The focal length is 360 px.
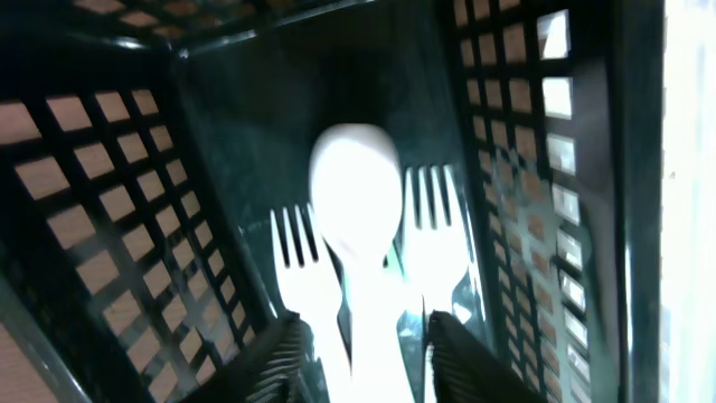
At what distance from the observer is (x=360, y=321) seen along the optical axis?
0.500ft

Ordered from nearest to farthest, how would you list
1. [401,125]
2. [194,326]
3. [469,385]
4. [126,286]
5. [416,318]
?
[469,385] → [126,286] → [194,326] → [401,125] → [416,318]

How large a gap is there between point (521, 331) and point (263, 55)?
0.462 ft

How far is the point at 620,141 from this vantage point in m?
0.062

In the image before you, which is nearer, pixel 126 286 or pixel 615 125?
pixel 615 125

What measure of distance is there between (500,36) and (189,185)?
0.109 metres

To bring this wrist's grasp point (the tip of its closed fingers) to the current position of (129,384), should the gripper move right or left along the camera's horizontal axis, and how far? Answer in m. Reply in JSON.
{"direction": "left", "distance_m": 0.056}

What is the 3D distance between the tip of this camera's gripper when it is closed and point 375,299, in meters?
0.057

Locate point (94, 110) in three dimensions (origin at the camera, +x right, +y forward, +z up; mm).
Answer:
(-70, 95, 24)

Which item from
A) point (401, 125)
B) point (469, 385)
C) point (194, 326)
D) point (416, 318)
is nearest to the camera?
point (469, 385)

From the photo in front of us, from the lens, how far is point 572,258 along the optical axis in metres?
0.088

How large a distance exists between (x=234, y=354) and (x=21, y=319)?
0.243ft

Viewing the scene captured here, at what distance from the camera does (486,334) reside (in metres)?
0.172

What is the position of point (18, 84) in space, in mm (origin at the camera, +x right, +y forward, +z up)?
(-73, 77, 25)

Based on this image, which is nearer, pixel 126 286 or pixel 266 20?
pixel 126 286

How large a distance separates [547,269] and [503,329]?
6.9 cm

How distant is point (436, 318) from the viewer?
86mm

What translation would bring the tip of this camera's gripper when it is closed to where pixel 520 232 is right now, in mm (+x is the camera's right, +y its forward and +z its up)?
(51, 18, 24)

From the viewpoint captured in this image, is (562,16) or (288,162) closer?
(562,16)

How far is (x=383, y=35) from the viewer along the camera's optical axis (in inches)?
5.06

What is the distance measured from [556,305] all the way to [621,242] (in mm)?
41

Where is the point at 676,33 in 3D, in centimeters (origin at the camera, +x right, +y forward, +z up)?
(10.3, 11.8, 5.5)

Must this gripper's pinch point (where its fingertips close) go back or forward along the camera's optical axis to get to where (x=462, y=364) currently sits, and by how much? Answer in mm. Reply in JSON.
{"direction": "back", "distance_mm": 30}

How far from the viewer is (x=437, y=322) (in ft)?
0.275

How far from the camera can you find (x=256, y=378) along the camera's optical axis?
0.210 feet

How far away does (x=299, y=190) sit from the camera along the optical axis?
14.8 cm

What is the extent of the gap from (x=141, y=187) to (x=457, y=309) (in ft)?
0.444
